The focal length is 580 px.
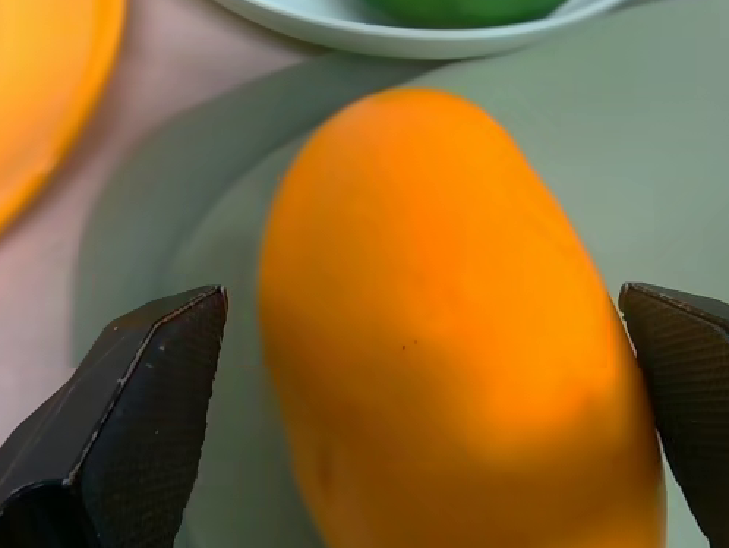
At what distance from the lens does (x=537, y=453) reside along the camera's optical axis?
7.3cm

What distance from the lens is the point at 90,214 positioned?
0.147 m

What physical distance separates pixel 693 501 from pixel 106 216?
0.453ft

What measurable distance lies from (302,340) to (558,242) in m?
0.042

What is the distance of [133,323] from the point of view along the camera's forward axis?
78mm

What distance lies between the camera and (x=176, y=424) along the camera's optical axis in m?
0.077

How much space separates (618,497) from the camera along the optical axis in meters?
0.077

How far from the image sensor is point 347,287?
0.277 feet

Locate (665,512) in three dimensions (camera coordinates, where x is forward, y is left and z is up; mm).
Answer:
(86, -45, -36)

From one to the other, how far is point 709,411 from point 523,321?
2.6 cm

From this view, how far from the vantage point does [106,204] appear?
5.83 inches

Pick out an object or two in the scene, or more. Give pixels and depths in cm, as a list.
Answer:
- mango (454, 367): 7.6 cm

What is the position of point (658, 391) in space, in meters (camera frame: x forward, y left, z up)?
(0.088, -0.045, -0.018)

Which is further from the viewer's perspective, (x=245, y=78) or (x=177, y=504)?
(x=245, y=78)

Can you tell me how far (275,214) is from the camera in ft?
0.329

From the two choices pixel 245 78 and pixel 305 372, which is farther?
pixel 245 78

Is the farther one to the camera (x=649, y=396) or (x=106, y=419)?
(x=649, y=396)
